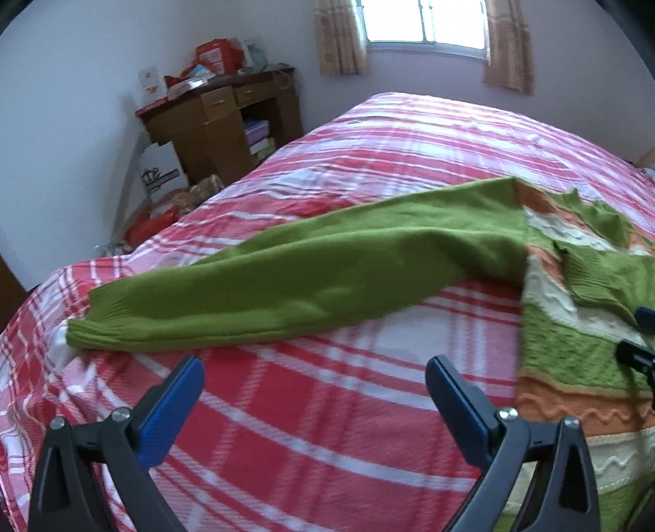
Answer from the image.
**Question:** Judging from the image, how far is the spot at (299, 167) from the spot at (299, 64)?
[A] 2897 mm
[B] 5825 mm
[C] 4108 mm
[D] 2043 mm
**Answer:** D

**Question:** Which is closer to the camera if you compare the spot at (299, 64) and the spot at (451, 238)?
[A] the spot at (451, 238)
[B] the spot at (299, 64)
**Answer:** A

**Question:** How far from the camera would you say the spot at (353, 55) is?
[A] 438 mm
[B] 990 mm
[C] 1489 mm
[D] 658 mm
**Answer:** C

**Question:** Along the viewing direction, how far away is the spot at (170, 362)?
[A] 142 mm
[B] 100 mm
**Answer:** A

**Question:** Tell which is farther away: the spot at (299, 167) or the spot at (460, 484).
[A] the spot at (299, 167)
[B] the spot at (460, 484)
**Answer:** A

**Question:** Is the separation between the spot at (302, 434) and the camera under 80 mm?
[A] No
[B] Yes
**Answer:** A

